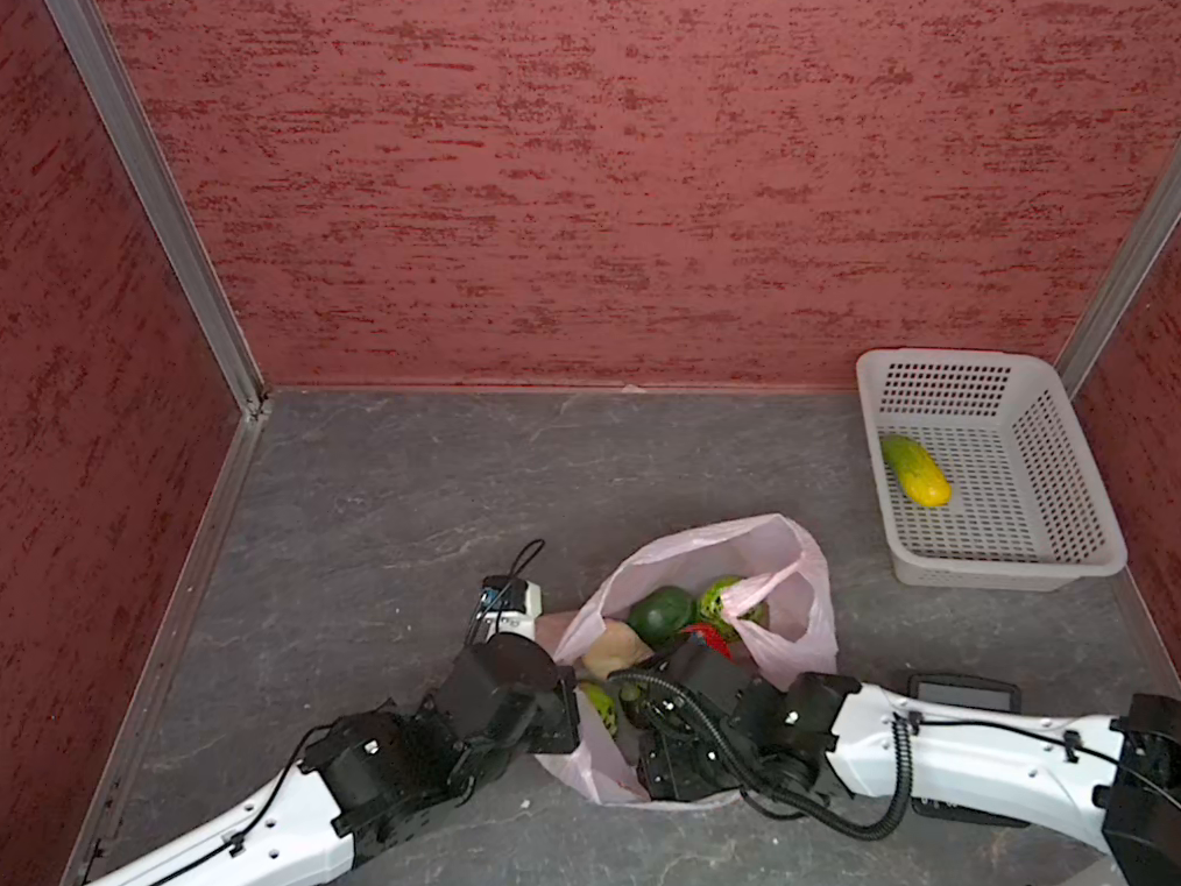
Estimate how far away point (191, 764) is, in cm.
88.3
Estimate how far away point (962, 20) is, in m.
0.868
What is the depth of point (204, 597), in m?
1.024
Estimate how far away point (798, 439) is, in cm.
119.2
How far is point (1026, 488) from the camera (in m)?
1.123
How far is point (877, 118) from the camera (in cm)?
94.6
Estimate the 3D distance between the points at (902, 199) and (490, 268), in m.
0.522
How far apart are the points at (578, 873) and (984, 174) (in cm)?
90.5
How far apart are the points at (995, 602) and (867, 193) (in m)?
0.518
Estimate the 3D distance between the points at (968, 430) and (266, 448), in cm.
98.8
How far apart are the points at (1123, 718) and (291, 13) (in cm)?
95.1
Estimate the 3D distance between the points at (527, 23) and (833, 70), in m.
0.328
